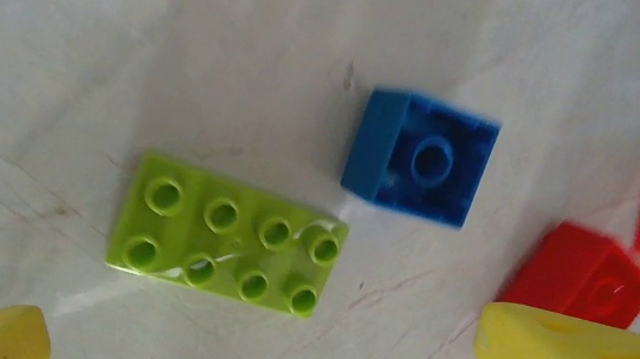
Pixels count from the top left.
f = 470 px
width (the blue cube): 3.6 cm
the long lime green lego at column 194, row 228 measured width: 3.0 cm
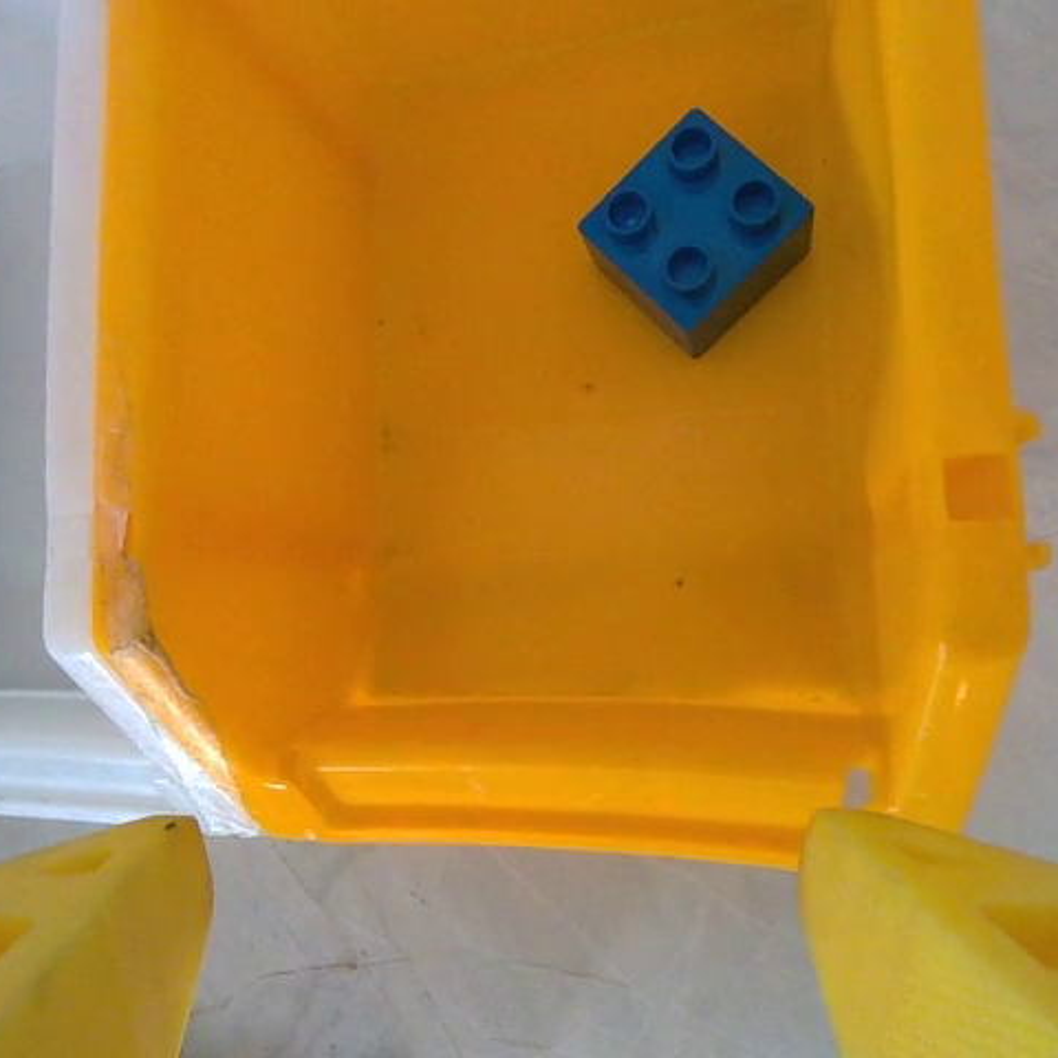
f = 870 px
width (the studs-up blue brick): 3.2 cm
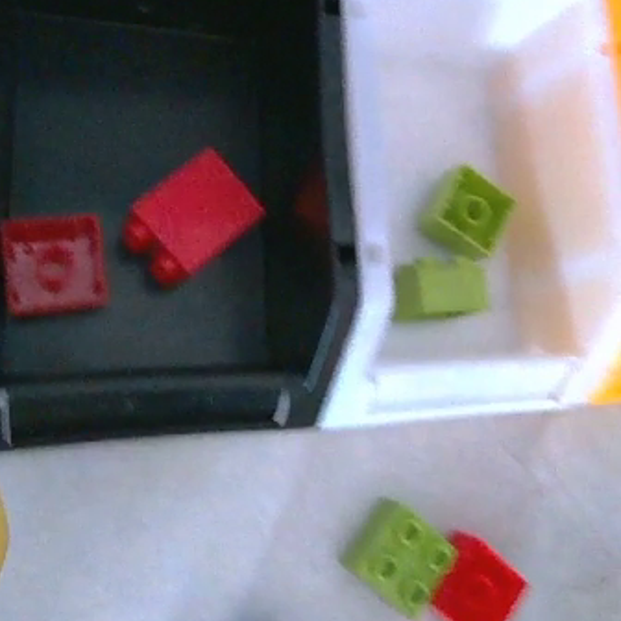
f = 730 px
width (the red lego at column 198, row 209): 4.3 cm
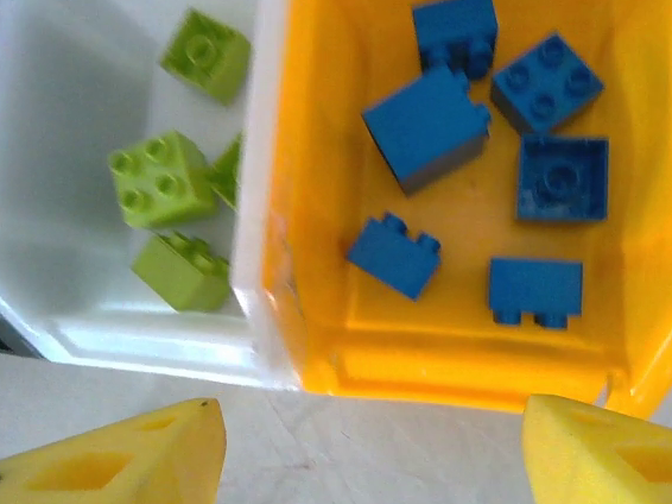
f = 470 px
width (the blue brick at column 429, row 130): 3.9 cm
